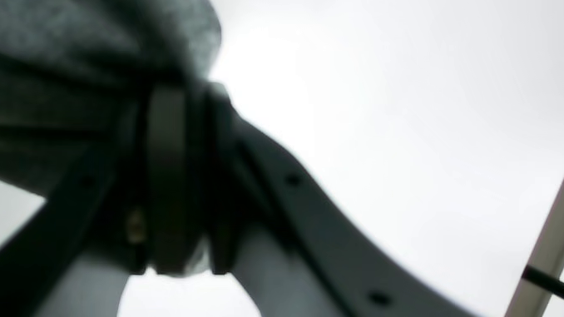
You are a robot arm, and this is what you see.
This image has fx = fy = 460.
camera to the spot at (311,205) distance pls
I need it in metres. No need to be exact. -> Maybe 0.08 metres.
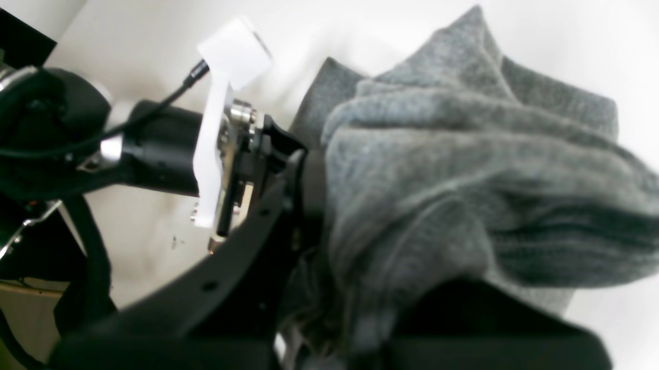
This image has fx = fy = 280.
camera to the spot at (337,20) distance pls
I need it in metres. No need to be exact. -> Maybe 0.29 metres.
